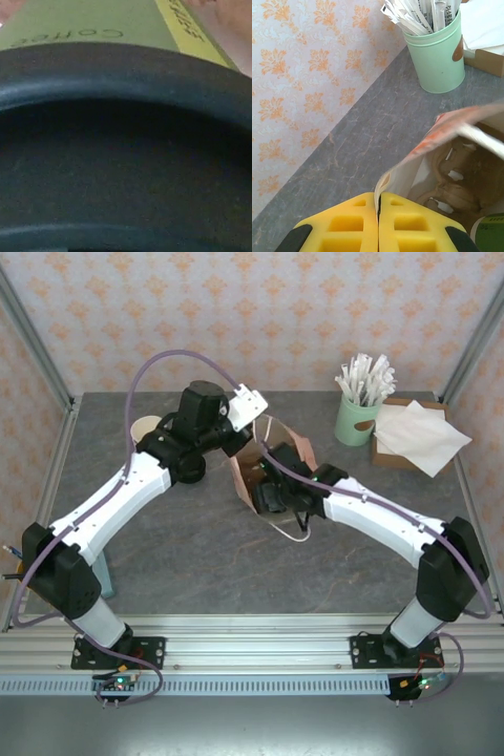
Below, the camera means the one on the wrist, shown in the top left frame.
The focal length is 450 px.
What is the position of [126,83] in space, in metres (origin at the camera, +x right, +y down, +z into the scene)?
(0.000, -0.005, 0.053)

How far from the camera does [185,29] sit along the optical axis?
0.09 metres

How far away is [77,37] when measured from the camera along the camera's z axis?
6.9 cm

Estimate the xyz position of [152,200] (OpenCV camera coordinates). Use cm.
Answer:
(0.3, 0.8, 5.0)

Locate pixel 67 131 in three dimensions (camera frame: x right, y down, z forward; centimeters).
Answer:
(-0.7, 0.1, 5.5)

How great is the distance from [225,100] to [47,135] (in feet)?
0.07

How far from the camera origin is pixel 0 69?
0.181ft

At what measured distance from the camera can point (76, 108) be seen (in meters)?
0.06

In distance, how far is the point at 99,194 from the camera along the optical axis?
49 millimetres

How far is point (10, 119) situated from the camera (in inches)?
2.28

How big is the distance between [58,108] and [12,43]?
23 mm

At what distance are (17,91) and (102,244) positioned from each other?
0.02m

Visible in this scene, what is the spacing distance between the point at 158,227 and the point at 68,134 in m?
0.02

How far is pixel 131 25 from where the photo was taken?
78 mm

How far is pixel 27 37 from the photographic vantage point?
0.243 feet

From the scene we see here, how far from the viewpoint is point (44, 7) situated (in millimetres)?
95
